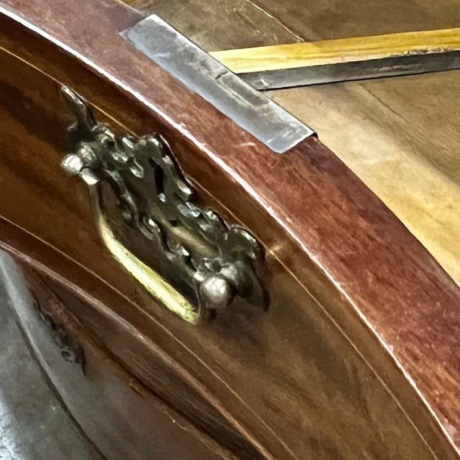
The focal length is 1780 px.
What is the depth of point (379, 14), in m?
0.87
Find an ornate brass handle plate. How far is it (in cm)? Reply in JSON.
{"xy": [161, 220], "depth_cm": 64.0}
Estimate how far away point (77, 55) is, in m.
0.61
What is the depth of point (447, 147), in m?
0.79
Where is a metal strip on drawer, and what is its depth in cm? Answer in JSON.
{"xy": [216, 85], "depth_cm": 60.8}
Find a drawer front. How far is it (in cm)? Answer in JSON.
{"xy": [274, 373], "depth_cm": 64.4}
